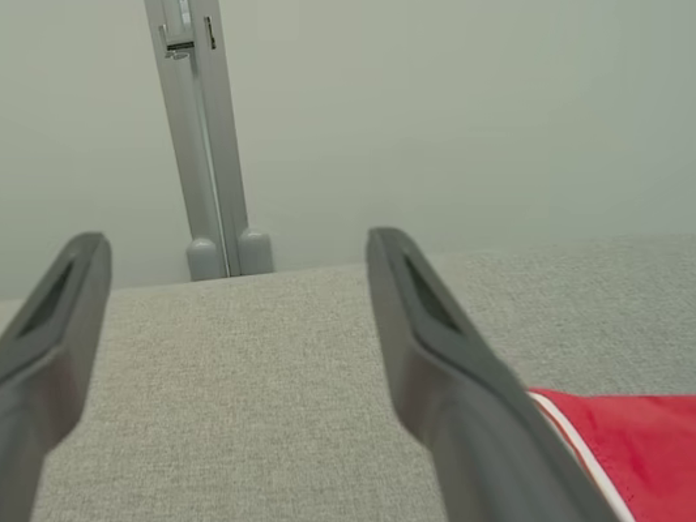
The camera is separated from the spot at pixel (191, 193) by 74.4 cm.
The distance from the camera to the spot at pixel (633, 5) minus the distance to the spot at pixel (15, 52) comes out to 9.6 cm.
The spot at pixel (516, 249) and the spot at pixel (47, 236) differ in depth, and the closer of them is the spot at pixel (516, 249).
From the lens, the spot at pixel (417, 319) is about 9.6 cm away.
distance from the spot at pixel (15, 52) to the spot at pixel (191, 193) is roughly 25.5 cm
